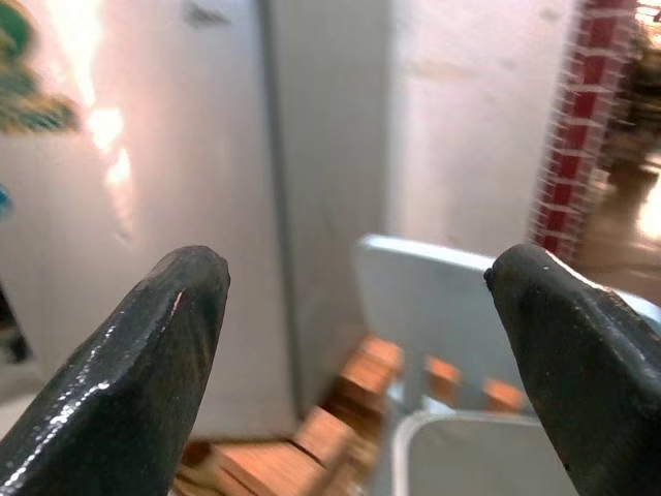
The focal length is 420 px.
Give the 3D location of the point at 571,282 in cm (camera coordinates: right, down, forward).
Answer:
(4.4, 0.7, 7.7)

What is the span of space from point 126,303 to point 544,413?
0.259 feet

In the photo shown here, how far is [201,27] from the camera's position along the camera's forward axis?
1.475 ft

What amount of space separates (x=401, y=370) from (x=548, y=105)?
509 mm

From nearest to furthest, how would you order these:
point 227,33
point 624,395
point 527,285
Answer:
point 624,395, point 527,285, point 227,33

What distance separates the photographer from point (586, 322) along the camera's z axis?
0.068 metres

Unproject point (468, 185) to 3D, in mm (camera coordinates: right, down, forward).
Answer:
(278, -117, 845)

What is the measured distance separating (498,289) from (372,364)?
867mm

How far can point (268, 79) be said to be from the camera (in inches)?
18.47

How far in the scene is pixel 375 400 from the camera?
888 millimetres

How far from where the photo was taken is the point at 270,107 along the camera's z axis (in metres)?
0.482

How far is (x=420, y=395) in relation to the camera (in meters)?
0.683

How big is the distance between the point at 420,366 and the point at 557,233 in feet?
1.191

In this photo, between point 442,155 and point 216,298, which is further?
point 442,155

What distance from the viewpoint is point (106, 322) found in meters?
0.066

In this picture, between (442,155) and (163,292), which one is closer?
(163,292)

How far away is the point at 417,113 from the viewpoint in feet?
2.761

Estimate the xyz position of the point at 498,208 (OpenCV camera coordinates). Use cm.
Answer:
(33.2, -6.9, 82.9)

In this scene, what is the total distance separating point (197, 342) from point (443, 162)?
2.750 feet

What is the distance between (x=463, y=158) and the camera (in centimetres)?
83.6

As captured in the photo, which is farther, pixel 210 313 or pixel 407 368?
pixel 407 368

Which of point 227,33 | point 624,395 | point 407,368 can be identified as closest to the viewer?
point 624,395

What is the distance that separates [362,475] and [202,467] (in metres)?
0.353
